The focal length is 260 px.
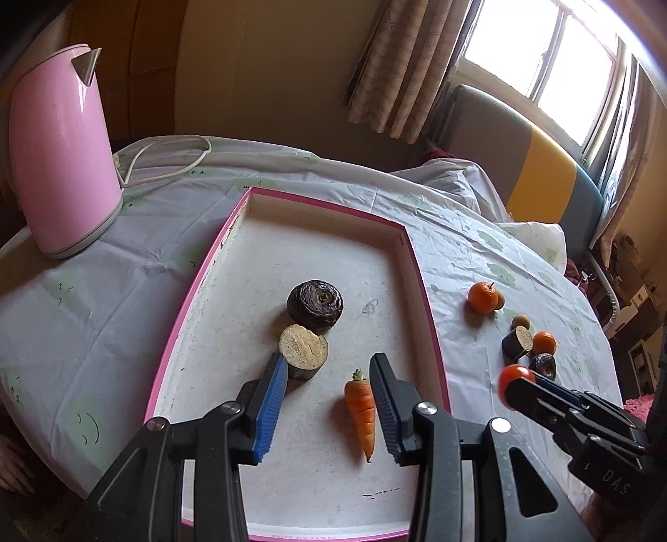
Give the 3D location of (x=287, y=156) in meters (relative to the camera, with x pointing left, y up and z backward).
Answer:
(0.063, 0.212, -0.362)

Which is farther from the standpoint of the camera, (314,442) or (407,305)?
(407,305)

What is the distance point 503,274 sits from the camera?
349 mm

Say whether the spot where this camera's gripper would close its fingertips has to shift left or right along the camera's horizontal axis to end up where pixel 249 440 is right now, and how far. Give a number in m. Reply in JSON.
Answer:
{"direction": "left", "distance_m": 0.025}

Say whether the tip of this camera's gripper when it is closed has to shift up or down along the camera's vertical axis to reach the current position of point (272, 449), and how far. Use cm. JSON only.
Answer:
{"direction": "down", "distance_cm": 6.3}

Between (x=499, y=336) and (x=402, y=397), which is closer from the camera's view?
(x=402, y=397)

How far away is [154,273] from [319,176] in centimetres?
27.7

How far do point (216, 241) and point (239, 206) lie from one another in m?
0.059

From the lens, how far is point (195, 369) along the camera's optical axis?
0.152 m

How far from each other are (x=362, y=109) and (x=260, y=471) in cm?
113.0

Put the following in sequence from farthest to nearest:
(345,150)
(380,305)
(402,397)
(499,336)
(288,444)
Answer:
1. (345,150)
2. (499,336)
3. (380,305)
4. (288,444)
5. (402,397)

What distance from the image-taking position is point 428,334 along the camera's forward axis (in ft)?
0.652

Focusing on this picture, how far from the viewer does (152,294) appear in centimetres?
18.1

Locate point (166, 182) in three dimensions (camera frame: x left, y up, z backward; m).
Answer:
(0.226, 0.152, -0.284)

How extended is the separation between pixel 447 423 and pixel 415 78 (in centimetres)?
107.8

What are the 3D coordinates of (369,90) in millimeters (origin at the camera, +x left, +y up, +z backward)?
(-164, 799, -782)

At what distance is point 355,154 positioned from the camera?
112.0 cm

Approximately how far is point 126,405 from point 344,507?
0.520 feet

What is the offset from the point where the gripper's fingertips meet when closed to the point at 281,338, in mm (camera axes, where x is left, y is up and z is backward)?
(29, 5, -28)

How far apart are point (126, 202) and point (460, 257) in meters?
0.475

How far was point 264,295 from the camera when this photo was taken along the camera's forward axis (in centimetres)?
20.7

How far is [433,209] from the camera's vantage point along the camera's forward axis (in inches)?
15.82

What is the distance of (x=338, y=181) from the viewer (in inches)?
14.73

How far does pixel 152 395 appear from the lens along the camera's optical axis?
0.108 m

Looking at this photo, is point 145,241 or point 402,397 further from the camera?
point 145,241

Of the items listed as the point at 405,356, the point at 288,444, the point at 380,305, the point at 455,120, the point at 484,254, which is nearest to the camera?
the point at 288,444

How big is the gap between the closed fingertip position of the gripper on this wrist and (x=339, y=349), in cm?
6.5
